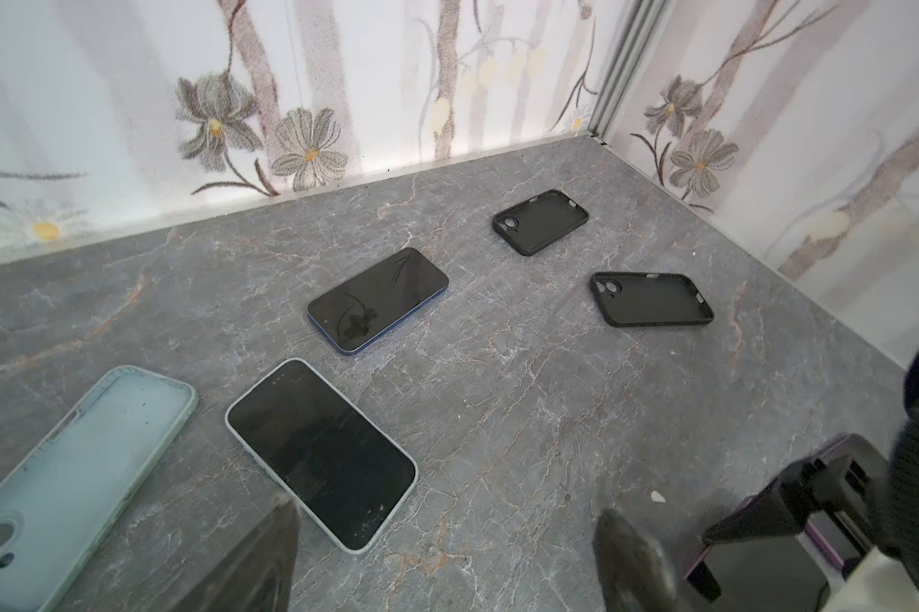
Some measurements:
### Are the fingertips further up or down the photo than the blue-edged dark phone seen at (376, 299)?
Down.

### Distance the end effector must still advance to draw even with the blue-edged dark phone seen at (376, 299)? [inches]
11.1 in.

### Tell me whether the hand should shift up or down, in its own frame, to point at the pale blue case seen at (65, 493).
Down.

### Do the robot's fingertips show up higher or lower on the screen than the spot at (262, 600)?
Higher.

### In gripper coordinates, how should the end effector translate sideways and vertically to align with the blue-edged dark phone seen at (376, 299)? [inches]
2.7 in left, 2.6 in down.

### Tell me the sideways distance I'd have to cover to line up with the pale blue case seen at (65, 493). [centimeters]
25.9 cm left.

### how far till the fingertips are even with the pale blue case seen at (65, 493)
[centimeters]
11.0 cm.

